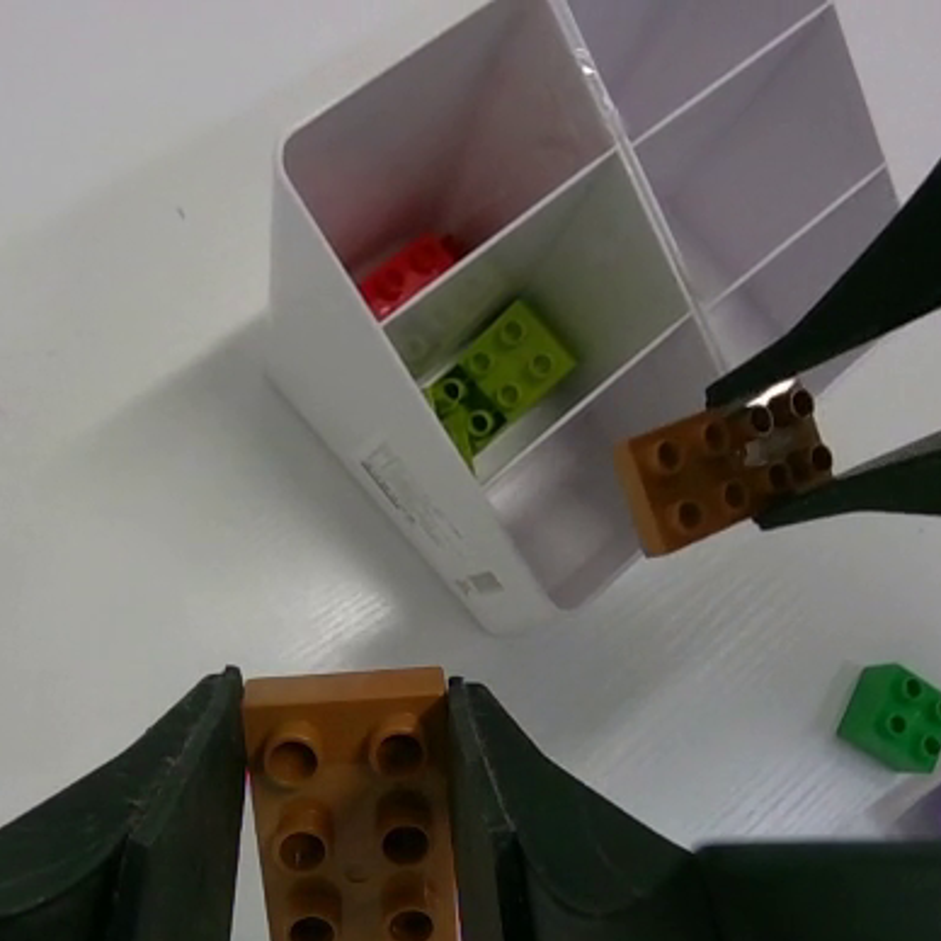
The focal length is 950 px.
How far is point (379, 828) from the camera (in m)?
0.14
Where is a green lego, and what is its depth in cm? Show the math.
Position in the image: (900, 716)
Edges: (878, 761), (918, 680)
Span in pixels = sqrt((918 - 878)^2 + (761 - 680)^2) = 90 px
Actual span ≈ 3.5 cm
Depth = focal length * actual span / span in pixels = 950 * 3.5 / 90 = 36.9 cm
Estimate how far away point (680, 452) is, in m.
0.24
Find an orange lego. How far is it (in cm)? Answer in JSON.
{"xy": [345, 750], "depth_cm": 14.3}
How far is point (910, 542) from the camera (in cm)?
39.7
